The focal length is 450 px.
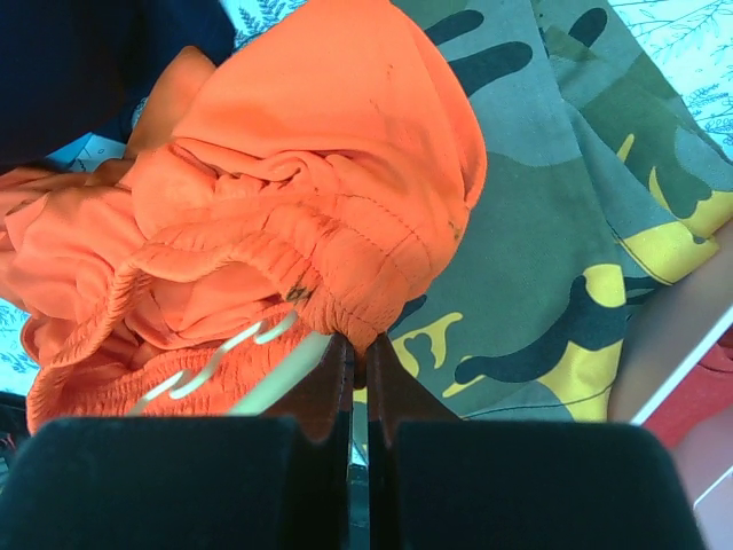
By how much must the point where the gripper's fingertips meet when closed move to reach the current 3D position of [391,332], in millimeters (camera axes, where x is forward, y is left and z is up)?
(132, -16, -14)

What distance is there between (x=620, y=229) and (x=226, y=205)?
0.615ft

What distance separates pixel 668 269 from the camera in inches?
8.62

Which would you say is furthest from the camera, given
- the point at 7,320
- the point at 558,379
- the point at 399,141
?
the point at 7,320

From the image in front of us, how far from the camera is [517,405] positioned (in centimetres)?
25.8

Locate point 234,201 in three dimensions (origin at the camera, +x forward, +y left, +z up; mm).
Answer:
(157, 46, 27)

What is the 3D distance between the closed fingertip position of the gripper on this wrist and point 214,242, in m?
0.059

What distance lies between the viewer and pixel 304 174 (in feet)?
0.487

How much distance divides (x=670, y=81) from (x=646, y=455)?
0.261 metres

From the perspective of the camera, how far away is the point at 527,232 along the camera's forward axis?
23.7 cm

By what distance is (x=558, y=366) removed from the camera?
0.238 metres

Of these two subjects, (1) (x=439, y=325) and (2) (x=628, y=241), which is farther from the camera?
(1) (x=439, y=325)

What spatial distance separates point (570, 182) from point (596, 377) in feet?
0.331

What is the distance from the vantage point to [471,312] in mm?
262

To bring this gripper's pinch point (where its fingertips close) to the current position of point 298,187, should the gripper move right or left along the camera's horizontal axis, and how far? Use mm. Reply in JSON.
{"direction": "left", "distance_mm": 21}

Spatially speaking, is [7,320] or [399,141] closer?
[399,141]

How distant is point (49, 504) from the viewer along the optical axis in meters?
0.030

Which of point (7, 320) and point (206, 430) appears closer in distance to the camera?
point (206, 430)

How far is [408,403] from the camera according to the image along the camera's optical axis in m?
0.083

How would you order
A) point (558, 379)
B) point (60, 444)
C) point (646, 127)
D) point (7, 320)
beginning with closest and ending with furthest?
1. point (60, 444)
2. point (646, 127)
3. point (558, 379)
4. point (7, 320)

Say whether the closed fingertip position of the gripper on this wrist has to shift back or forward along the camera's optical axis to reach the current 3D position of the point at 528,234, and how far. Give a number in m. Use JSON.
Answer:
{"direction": "forward", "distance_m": 0.088}

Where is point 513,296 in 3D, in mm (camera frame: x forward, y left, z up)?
(252, -82, -9)

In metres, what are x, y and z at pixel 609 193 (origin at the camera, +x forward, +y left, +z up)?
(0.220, -0.119, 0.043)

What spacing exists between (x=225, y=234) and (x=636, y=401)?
7.89 inches

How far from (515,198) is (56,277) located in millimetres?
244

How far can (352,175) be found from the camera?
0.470 feet

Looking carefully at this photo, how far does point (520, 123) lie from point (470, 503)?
22.0cm
